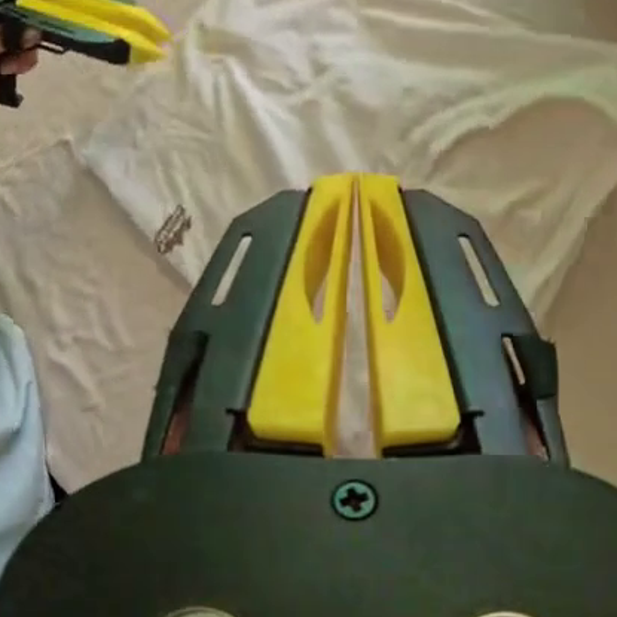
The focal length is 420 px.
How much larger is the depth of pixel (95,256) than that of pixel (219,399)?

238 mm.

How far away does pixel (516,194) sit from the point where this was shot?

208 mm.

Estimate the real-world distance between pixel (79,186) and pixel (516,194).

~341 mm

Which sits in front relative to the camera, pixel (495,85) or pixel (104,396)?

It's pixel (495,85).

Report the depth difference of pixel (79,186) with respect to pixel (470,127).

My estimate is 110 mm.

